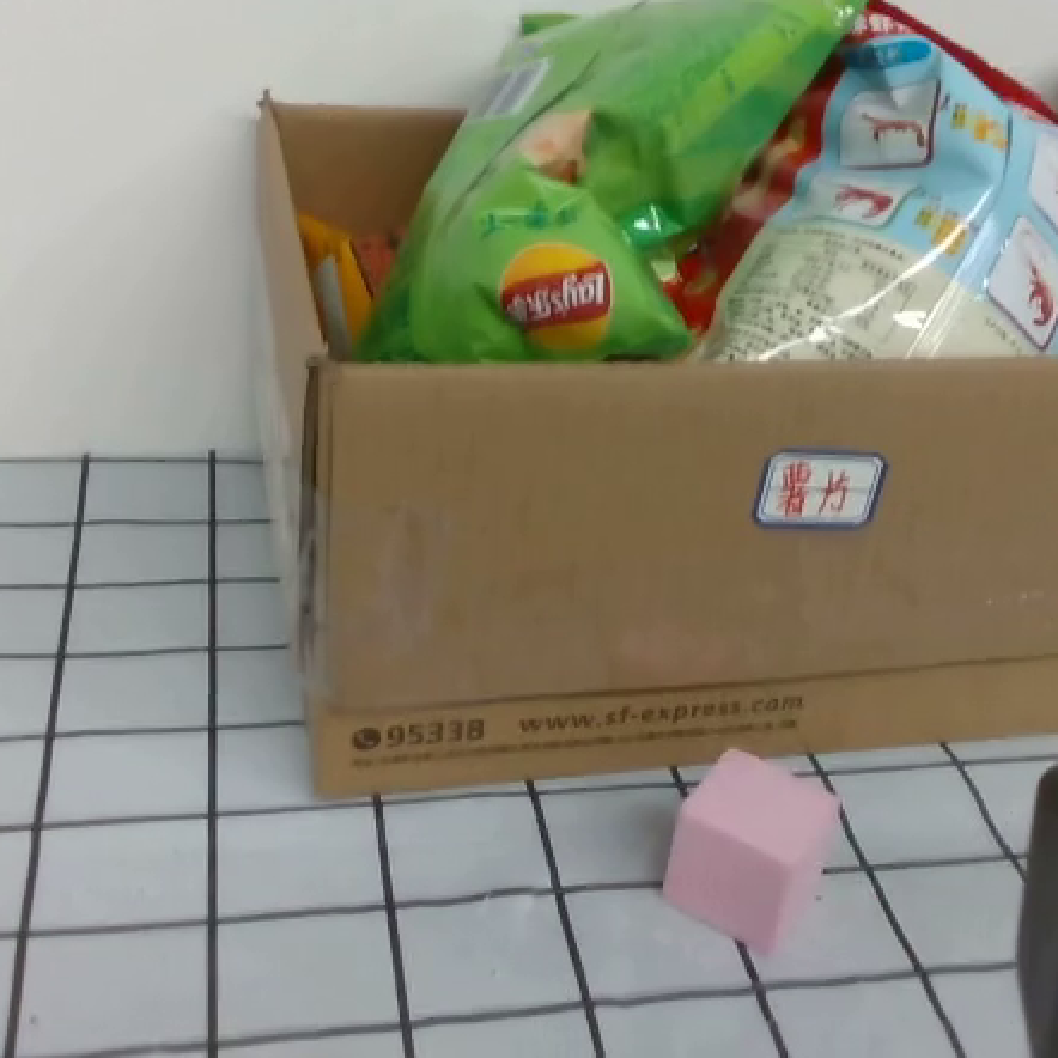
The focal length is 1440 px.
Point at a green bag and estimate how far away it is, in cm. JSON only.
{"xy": [566, 197], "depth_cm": 39.5}
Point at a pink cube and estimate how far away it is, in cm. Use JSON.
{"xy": [752, 850], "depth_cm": 39.6}
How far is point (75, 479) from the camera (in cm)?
57.9
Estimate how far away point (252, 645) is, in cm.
50.2
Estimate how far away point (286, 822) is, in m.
0.433
